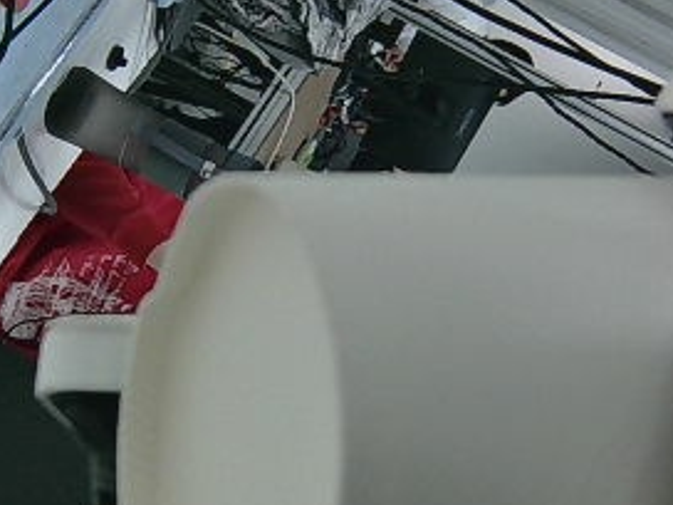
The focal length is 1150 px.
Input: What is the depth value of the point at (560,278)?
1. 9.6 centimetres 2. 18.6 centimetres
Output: 1.
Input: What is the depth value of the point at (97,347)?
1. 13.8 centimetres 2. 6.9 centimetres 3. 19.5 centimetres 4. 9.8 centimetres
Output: 1.
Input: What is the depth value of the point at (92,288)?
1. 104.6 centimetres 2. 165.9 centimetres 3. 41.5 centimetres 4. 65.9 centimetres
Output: 2.
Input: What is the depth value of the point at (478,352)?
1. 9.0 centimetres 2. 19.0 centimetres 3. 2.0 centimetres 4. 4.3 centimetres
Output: 1.
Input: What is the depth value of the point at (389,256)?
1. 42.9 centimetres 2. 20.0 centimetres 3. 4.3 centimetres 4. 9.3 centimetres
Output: 4.
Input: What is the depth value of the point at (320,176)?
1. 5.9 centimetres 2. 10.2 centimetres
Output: 2.
